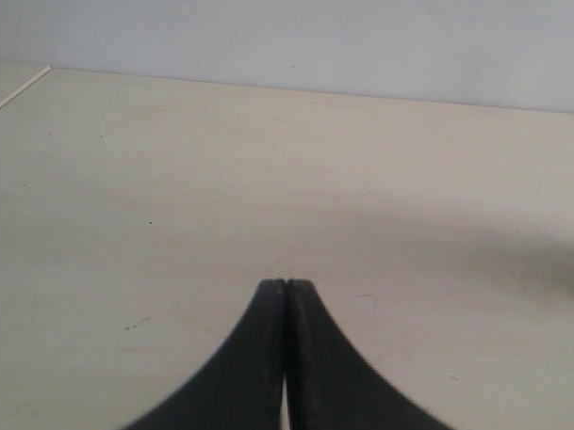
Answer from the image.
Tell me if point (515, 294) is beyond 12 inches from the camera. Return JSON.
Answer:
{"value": true}
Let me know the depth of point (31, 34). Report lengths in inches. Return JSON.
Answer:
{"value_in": 26.8}
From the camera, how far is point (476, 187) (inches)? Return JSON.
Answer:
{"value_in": 19.6}
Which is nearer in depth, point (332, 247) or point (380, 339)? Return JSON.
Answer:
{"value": "point (380, 339)"}
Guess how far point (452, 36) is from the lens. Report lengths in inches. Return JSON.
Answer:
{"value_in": 24.5}
